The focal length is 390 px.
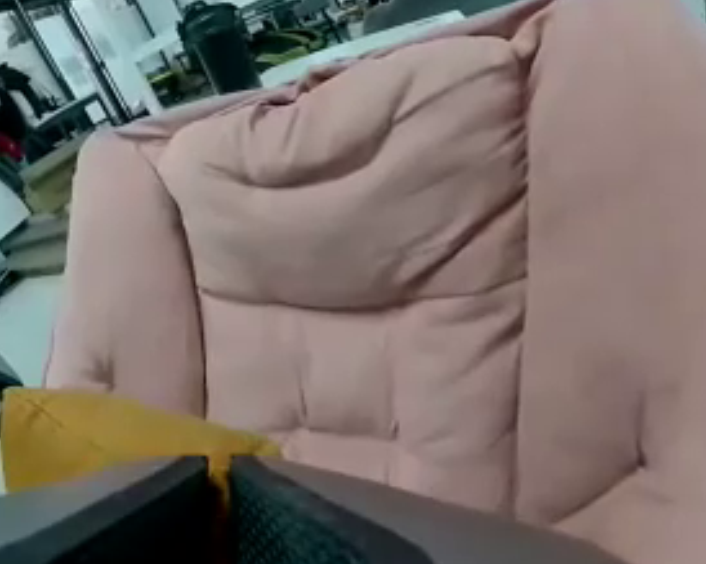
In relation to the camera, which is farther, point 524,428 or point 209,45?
point 209,45

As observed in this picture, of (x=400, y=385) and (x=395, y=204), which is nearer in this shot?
(x=395, y=204)

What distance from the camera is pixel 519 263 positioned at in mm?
335

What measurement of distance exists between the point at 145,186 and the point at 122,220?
0.050 meters

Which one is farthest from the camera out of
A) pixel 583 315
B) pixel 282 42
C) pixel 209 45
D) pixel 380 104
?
pixel 282 42

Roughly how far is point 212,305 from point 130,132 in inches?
9.80

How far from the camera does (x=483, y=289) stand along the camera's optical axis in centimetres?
34.7

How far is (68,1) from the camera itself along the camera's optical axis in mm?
4014

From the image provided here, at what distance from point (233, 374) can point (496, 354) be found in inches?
11.02

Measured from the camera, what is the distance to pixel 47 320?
1.928 meters

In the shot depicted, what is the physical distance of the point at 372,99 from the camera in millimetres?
315

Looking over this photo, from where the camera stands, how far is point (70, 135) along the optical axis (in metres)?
3.504

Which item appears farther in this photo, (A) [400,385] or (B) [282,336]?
(B) [282,336]

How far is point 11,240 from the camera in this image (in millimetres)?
2976

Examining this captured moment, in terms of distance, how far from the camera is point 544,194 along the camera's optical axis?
0.300m

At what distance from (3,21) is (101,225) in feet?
19.748

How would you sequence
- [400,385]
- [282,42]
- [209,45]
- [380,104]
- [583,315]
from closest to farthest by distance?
[583,315] → [380,104] → [400,385] → [209,45] → [282,42]

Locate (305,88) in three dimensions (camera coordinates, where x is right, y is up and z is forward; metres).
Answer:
(-0.039, 0.191, 0.363)

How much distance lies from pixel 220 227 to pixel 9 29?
19.940 feet

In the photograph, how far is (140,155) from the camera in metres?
0.414

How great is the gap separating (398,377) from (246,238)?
0.204 m

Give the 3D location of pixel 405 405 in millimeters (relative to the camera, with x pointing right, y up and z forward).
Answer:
(54, -119, 386)

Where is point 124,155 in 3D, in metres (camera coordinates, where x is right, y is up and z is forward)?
(-0.275, 0.161, 0.412)
